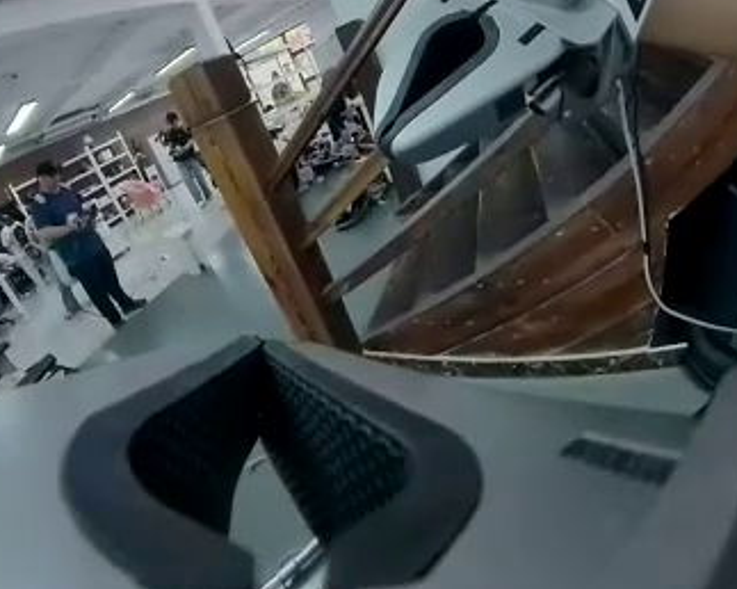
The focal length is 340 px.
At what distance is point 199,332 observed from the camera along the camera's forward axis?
205.1 cm

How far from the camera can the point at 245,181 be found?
0.860m

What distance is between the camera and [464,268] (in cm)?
118.1

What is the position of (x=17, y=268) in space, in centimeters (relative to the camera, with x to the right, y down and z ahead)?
(-582.1, 4.5, 401.5)

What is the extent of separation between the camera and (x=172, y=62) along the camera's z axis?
356.2 centimetres

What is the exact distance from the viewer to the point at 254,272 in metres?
2.471

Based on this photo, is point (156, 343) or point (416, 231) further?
point (156, 343)

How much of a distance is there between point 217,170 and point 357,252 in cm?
146.4

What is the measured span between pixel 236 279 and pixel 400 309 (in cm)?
153.3

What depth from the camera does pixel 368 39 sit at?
577 millimetres

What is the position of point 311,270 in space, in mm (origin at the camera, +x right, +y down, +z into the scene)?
(-176, -72, 1097)

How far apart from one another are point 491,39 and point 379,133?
0.255 feet

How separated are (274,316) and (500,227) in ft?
4.297

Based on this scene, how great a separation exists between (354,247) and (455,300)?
4.242 feet

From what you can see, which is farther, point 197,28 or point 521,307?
point 197,28

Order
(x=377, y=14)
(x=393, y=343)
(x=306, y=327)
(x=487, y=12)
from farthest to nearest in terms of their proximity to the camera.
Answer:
(x=393, y=343) → (x=306, y=327) → (x=377, y=14) → (x=487, y=12)

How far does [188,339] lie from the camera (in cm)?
201.5

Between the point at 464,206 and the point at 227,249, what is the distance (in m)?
2.214

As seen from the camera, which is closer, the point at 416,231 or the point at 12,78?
the point at 416,231

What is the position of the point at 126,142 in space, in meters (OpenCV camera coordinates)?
(-3.698, -2.197, 4.064)

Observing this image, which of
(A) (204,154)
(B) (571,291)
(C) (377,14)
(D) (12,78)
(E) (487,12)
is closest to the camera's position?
(E) (487,12)

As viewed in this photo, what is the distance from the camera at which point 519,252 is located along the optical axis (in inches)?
38.00

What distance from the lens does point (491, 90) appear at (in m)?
0.146
